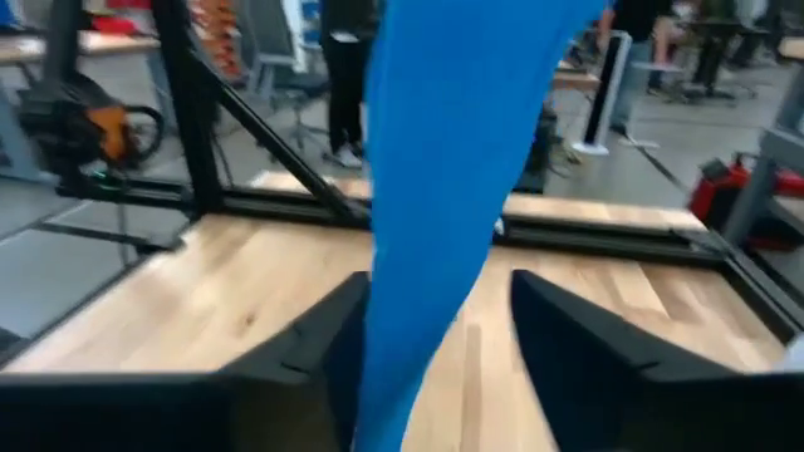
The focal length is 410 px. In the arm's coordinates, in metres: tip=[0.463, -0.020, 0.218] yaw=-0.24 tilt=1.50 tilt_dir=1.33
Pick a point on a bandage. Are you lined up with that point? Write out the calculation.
Bandage: at (439, 188)
Going straight down, the gripper lands: below the image
Offset right in the image ~ -0.005 m
Offset up in the image ~ -0.018 m, after correcting for the viewing angle (in raw pixels, the point is above the landing spot)
Image right, in the arm's axes = (cos(yaw), sin(yaw)) = (cos(-0.24), sin(-0.24)) = (0.971, -0.238)
Image up, in the arm's axes = (-sin(yaw), cos(yaw)) = (0.238, 0.971)
Move = offset right * image right + offset up * image up = -0.005 * (0.971, -0.238) + (-0.018) * (0.238, 0.971) = (-0.009, -0.016) m
Goal = tip + move = (0.463, -0.020) + (-0.009, -0.016) = (0.454, -0.036) m
Distance to move = sqrt((-0.009)**2 + (-0.016)**2) = 0.018 m
Lined up (within 0.02 m)? 0.018 < 0.02, so yes
